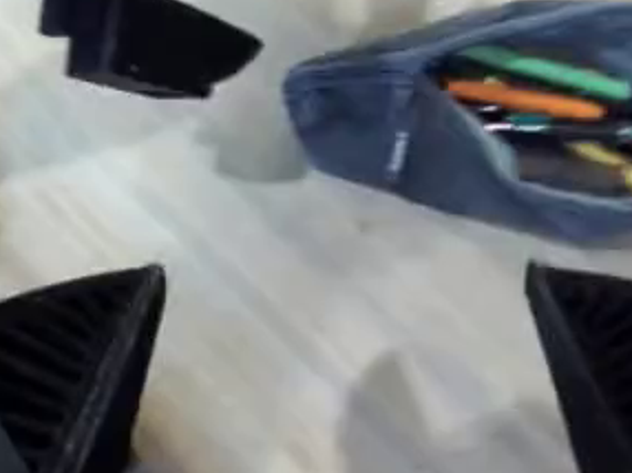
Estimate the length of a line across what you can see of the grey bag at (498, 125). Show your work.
Real span ~ 12.1 cm
Opposite edges: (498, 7), (498, 222)
Span in the image = 222 - 7 = 215 px
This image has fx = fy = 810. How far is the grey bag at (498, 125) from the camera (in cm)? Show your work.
Distance from the camera = focal length * real span / span in the image = 810 * 12.1 / 215 = 45.6 cm
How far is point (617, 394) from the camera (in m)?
0.134
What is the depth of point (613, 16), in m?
0.416
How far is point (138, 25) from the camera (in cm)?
33.6
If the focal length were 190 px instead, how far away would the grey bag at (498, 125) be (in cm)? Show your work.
Distance from the camera = focal length * real span / span in the image = 190 * 12.1 / 215 = 10.7 cm
